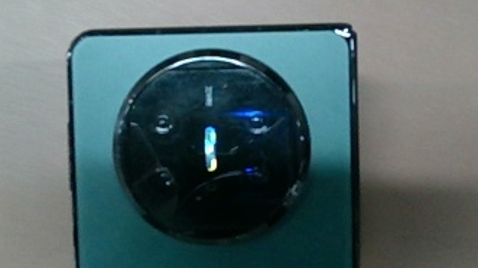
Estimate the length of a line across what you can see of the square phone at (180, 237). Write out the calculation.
Actual size ≈ 6.6 cm
Endpoints: (75, 240), (355, 234)
Size in the image = √((355 - 75)² + (240 - 234)²) = 280 px
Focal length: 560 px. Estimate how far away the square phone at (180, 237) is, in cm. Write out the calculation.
Depth = focal length × actual size / size in the image = 560 × 6.6 / 280 = 13.2 cm
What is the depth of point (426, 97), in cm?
19.5
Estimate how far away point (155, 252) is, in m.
0.132
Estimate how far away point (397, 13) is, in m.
0.194
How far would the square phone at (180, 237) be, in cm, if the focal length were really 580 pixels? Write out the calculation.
Depth = focal length × actual size / size in the image = 580 × 6.6 / 280 = 13.7 cm
